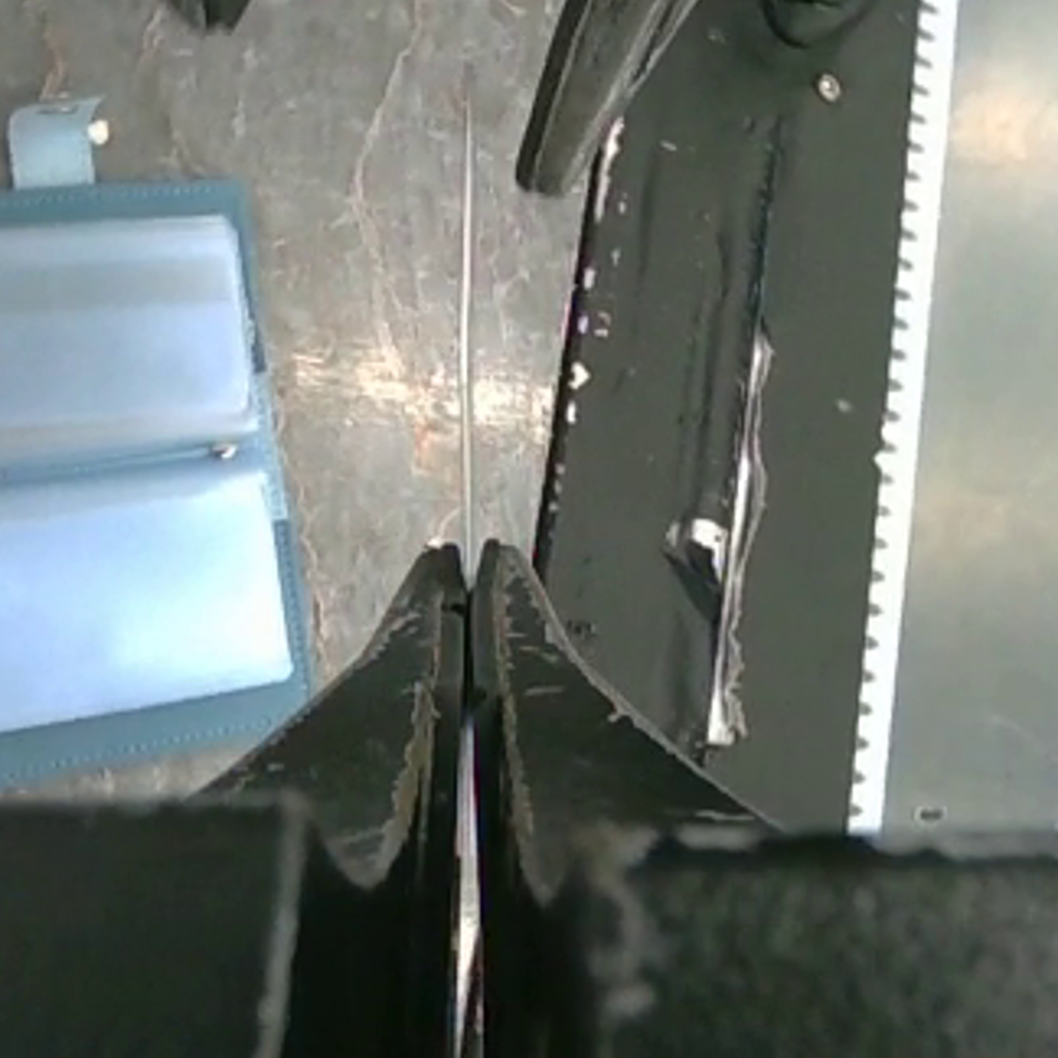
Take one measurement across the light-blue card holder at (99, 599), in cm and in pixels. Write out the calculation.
Physical size ≈ 18.1 cm
Edges: (34, 110), (119, 761)
Apparent size = √((119 - 34)² + (761 - 110)²) = 657 px
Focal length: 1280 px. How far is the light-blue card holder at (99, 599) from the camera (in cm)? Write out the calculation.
Depth = focal length × physical size / apparent size = 1280 × 18.1 / 657 = 35.3 cm
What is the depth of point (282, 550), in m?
0.36
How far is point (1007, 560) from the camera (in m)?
0.44
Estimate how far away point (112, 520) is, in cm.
34.6
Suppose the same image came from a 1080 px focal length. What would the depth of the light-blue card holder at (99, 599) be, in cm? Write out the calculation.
Depth = focal length × physical size / apparent size = 1080 × 18.1 / 657 = 29.8 cm
